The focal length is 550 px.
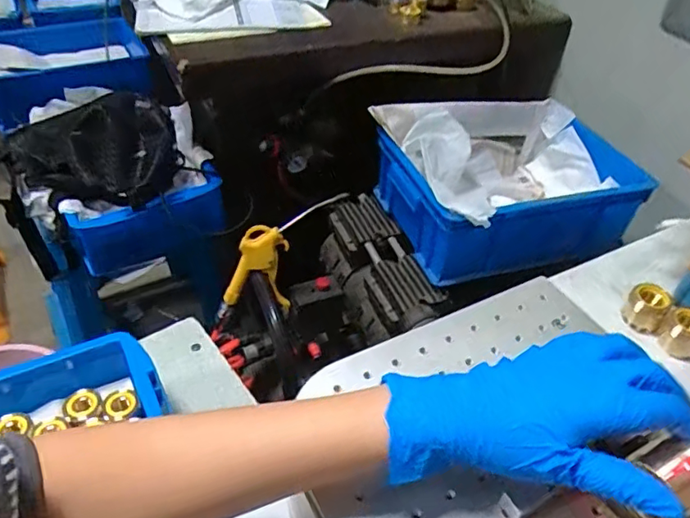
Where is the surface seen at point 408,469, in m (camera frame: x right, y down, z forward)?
(0.034, 0.113, 0.297)

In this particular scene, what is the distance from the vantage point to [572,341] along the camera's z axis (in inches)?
13.48

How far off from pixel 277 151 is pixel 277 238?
221 millimetres

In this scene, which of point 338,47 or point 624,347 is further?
point 338,47

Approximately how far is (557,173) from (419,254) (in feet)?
1.064

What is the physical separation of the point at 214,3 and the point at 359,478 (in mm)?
800

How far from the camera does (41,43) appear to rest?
1285 mm

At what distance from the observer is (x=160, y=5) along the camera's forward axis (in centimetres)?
86.9

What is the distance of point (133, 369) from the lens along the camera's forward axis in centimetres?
64.2

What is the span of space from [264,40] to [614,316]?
632mm

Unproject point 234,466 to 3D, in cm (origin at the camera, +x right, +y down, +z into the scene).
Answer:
(-5.8, 11.0, 29.1)

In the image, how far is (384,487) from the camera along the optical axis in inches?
13.43

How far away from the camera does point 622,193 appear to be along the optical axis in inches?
31.00

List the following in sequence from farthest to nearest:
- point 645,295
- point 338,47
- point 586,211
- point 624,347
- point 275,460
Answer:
1. point 338,47
2. point 586,211
3. point 645,295
4. point 624,347
5. point 275,460

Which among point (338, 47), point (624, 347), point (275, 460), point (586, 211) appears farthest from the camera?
point (338, 47)

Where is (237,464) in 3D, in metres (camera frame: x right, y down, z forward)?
(-0.057, 0.109, 0.292)

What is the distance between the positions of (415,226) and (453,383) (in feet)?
1.647

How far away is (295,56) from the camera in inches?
32.60

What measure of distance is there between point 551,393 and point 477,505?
0.087 m

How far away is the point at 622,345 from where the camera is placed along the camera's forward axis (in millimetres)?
334

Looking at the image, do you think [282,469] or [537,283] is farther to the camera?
[537,283]

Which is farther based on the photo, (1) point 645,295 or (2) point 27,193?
(2) point 27,193

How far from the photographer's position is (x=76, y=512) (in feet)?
0.917
